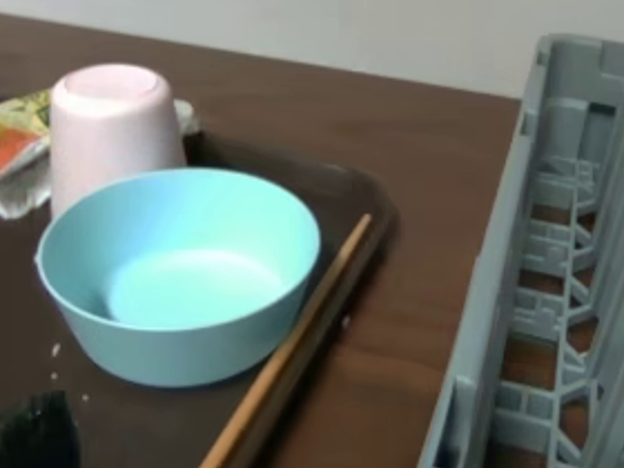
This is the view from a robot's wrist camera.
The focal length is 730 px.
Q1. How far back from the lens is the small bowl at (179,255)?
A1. Approximately 372mm.

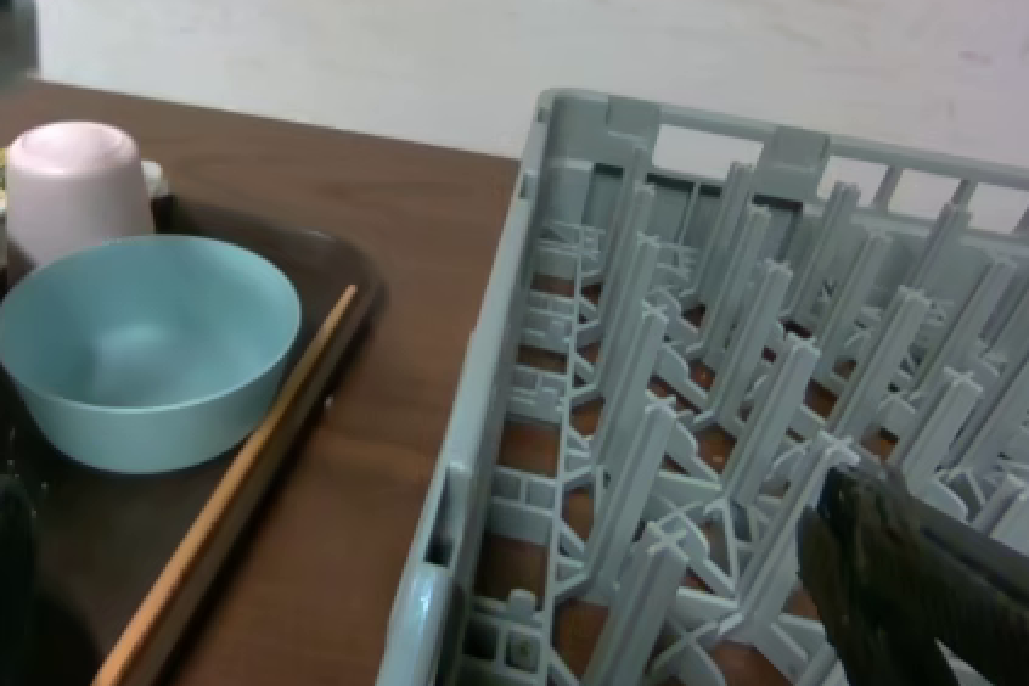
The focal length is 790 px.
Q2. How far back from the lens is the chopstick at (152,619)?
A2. Approximately 247mm.

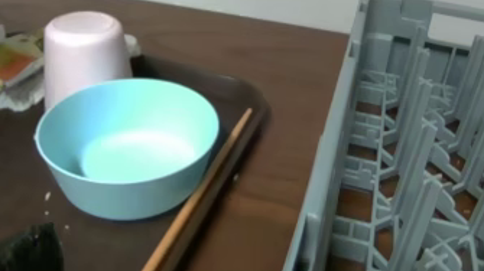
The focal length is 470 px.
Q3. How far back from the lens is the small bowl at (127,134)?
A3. Approximately 372mm.

